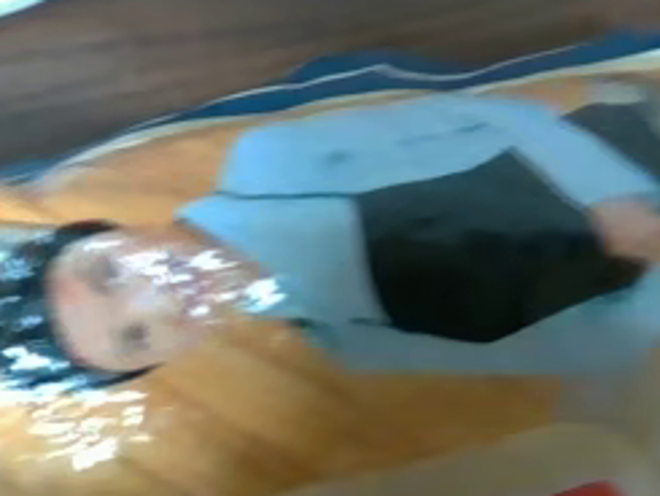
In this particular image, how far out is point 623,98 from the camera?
11.2 centimetres

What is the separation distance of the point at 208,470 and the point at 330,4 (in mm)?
99

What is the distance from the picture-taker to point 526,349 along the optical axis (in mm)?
92

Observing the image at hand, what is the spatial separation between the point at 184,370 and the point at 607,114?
0.060 m

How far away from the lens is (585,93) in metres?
0.112

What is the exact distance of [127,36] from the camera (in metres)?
0.162

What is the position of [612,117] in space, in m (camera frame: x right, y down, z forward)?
(0.035, -0.016, 0.109)

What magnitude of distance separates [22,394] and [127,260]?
0.057ft

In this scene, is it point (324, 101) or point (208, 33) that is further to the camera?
point (208, 33)

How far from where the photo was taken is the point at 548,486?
88 millimetres

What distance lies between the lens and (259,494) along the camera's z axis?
0.089 meters

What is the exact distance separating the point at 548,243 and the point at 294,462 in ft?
0.119

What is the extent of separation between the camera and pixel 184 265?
0.304ft

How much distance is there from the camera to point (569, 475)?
88 millimetres

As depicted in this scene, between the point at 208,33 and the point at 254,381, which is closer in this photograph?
the point at 254,381

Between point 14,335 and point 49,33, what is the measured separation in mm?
89

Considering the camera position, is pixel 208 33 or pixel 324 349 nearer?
pixel 324 349

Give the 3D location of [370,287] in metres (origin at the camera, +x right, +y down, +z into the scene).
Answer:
(0.004, 0.004, 0.093)

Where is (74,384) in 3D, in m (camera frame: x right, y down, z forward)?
(-0.026, 0.014, 0.090)

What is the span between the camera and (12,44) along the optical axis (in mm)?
163
